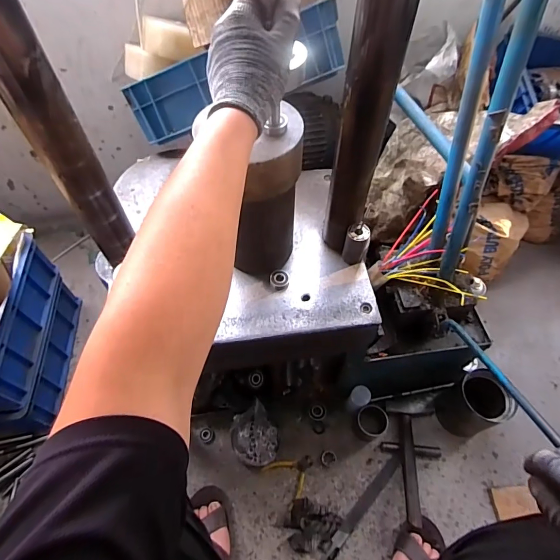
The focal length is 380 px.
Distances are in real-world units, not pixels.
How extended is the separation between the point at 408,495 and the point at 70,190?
886mm

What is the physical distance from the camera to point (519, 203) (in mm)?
1089

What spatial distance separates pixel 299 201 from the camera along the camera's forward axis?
30.60 inches

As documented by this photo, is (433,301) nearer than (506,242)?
Yes

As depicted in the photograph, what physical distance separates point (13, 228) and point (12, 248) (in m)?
0.14

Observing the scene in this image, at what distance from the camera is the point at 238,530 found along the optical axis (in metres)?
0.84

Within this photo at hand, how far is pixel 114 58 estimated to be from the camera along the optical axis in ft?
3.09

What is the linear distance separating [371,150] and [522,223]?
81.1 cm

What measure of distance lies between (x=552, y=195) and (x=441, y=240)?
0.77 metres

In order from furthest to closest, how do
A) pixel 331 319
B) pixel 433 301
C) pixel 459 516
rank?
pixel 459 516
pixel 433 301
pixel 331 319

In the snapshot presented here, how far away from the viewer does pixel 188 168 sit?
332 millimetres

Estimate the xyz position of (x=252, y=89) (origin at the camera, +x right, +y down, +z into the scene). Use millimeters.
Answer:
(-27, -187, 370)

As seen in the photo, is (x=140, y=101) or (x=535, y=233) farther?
(x=535, y=233)

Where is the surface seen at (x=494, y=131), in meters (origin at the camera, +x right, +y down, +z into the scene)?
(0.281, -0.194, 0.497)

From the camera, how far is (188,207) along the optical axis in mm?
307

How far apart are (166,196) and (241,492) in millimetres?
794

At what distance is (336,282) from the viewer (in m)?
0.68

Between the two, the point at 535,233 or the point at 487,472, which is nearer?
the point at 487,472

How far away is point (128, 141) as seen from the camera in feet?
3.76

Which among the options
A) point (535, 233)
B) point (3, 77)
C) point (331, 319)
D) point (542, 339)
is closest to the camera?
point (3, 77)

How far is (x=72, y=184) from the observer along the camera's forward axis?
51.4 cm

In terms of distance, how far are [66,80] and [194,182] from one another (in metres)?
0.90

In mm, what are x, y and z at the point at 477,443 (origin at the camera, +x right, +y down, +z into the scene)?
(488, 403, 934)
